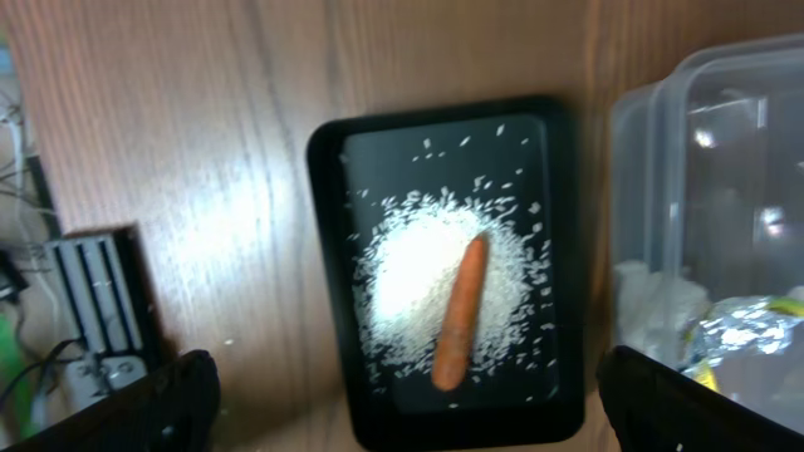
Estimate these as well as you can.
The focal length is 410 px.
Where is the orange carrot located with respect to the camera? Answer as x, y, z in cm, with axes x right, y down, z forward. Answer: (4.3, 7.1, 32.8)
